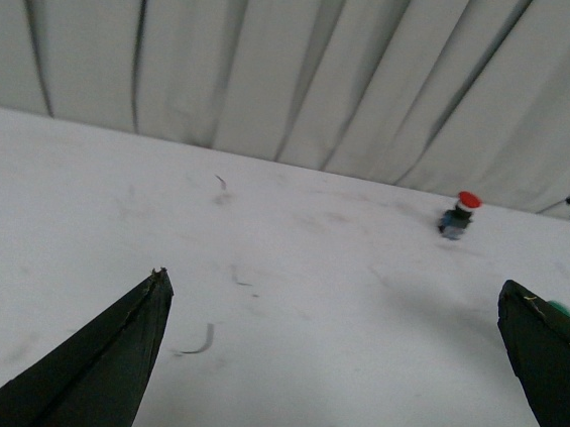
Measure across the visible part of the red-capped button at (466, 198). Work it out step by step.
True span ≈ 3.6 cm
Opposite edges: (459, 193), (479, 206)
Apparent span = sqrt((479 - 459)^2 + (206 - 193)^2) = 24 px
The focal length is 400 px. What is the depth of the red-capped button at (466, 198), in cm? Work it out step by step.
Depth = focal length * true span / apparent span = 400 * 3.6 / 24 = 60.0 cm
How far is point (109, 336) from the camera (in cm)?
7.5
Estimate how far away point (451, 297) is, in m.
0.540
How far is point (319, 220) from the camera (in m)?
0.598
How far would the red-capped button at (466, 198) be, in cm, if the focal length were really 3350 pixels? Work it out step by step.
Depth = focal length * true span / apparent span = 3350 * 3.6 / 24 = 502.5 cm
